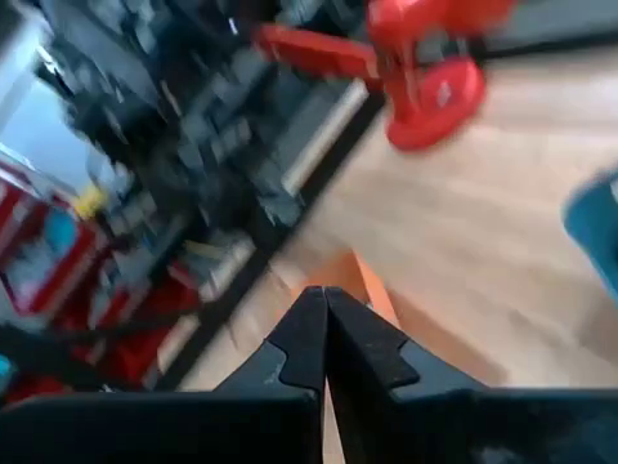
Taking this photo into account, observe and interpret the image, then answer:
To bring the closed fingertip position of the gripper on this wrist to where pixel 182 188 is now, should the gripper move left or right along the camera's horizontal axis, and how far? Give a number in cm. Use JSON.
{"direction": "left", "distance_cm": 12.6}

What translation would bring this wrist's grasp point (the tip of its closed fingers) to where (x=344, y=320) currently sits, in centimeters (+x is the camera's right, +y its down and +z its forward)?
(0.2, -0.1, -2.6)

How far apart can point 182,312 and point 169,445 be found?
27.39 inches

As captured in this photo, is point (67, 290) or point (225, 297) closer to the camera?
point (225, 297)

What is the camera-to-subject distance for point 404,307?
0.44 meters

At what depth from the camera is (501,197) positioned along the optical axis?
428mm

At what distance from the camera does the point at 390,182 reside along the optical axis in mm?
589

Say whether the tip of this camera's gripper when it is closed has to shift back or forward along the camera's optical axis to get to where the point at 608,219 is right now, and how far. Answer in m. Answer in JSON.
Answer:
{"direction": "forward", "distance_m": 0.195}

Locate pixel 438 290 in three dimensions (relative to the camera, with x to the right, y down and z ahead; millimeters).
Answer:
(127, 58, 420)

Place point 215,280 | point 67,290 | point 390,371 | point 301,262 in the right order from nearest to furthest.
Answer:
1. point 390,371
2. point 301,262
3. point 215,280
4. point 67,290

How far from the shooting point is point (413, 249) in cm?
48.0

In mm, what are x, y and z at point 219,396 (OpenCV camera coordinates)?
(-8, 14, 35)

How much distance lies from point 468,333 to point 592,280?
0.10 meters

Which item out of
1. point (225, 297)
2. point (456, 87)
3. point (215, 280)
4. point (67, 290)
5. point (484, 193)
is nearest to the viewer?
point (484, 193)

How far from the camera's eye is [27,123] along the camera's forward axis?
228.0 cm

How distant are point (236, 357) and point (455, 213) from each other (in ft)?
1.25

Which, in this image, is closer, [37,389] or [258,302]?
[258,302]

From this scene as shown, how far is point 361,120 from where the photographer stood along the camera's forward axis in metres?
0.75

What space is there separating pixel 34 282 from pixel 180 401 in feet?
7.27

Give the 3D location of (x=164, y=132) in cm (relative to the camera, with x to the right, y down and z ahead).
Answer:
(-14.4, -9.9, 41.0)

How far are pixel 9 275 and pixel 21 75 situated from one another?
1.17 m

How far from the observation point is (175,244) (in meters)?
1.09

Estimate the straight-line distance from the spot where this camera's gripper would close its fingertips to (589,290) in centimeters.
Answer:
29.0

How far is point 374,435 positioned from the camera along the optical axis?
6.6cm

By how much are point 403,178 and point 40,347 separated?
588 millimetres

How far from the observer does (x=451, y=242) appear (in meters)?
0.44

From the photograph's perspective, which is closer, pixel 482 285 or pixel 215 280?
pixel 482 285
